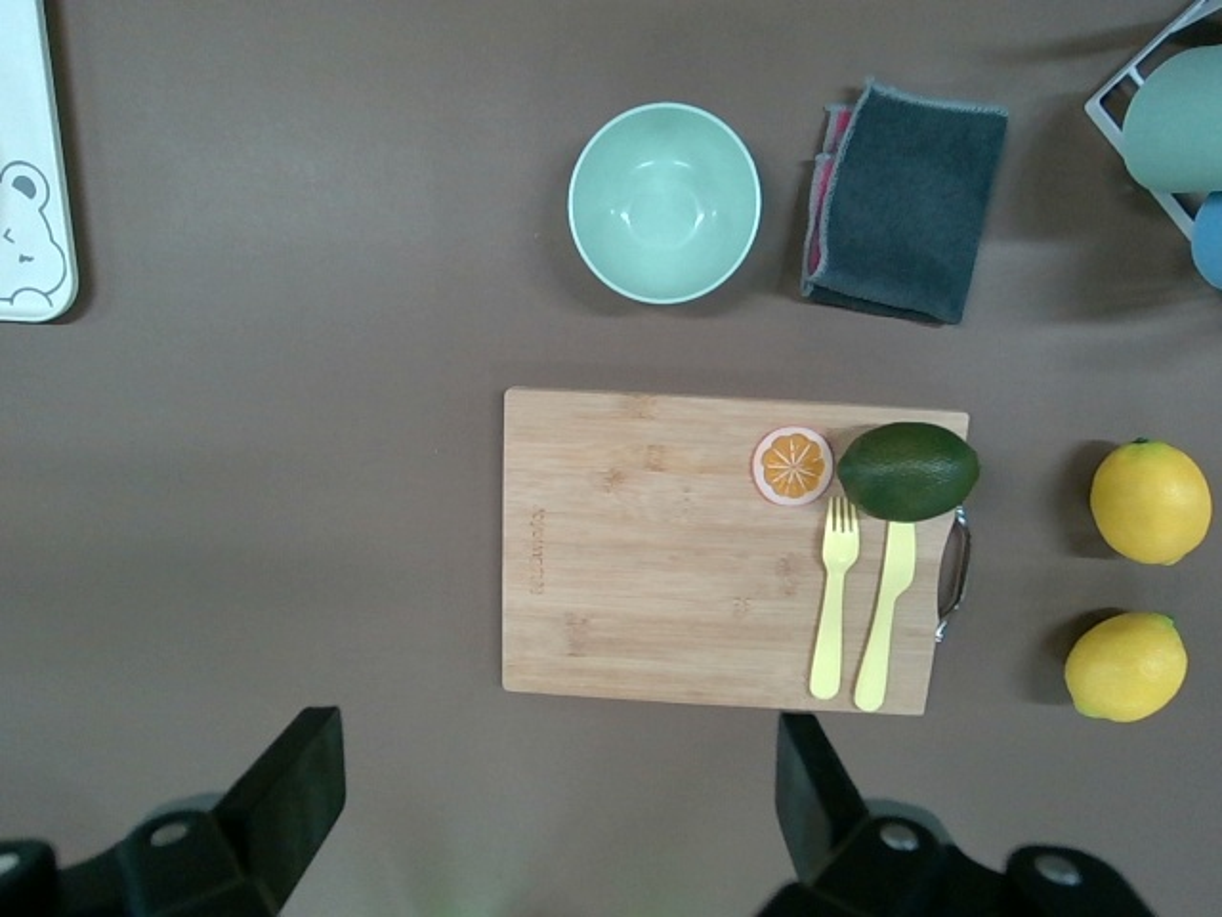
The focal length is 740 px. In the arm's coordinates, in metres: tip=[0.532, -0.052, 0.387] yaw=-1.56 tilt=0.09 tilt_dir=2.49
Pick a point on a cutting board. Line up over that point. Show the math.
Cutting board: pixel (650, 554)
Where the gripper would land: (625, 445)
Error right in the image ≈ 0.017 m
Error up in the image ≈ -0.082 m
Image right, in the arm's axes = (cos(yaw), sin(yaw)) = (cos(-1.56), sin(-1.56)) = (0.011, -1.000)
Image up, in the arm's axes = (-sin(yaw), cos(yaw)) = (1.000, 0.011)
Move = error right · image right + error up · image up = 0.017 · (0.011, -1.000) + (-0.082) · (1.000, 0.011) = (-0.082, -0.018) m
Target = tip + move = (0.532, -0.052) + (-0.082, -0.018) = (0.450, -0.070) m
Distance to move = √((-0.082)² + (-0.018)²) = 0.084 m
Lined up to begin with (within 0.02 m)? 0.084 ≥ 0.02, so no
